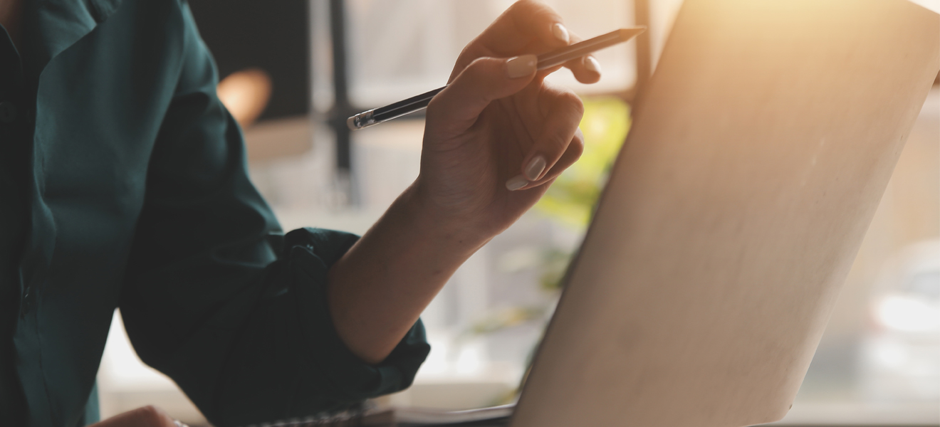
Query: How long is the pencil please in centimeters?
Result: 16.6 cm.
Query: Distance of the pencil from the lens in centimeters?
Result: 43.0 cm.
